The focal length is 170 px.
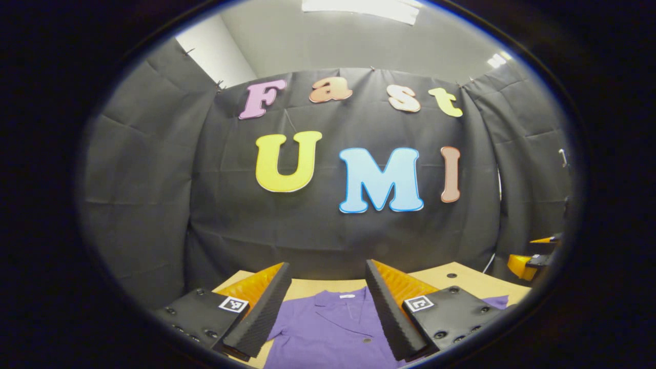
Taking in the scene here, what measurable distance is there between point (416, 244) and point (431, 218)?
16.1 cm

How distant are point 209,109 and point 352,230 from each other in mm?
1346

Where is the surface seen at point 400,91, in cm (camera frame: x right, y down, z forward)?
(43.3, -65.5, 75.1)

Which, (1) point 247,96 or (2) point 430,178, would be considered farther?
(1) point 247,96

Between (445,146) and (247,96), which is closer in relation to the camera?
(445,146)

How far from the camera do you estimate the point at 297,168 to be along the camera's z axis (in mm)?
748

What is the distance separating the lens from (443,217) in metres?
0.674

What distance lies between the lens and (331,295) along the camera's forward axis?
0.471m

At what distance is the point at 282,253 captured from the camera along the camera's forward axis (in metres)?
0.703

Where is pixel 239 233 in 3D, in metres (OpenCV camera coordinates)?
(-0.452, 0.264, 0.721)

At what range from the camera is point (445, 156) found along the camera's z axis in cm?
67.7

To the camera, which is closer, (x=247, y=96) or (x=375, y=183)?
(x=375, y=183)

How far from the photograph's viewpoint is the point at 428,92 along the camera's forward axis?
2.395ft

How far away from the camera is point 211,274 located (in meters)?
0.712

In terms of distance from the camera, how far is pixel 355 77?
2.593ft

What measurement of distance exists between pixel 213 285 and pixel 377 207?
117.3cm

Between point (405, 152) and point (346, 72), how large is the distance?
71.1 cm

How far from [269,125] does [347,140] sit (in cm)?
43.0

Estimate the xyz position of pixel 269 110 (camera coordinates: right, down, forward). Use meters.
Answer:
(-0.337, -0.508, 0.808)

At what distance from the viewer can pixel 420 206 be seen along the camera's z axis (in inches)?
26.37

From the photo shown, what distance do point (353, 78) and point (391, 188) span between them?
0.788 meters
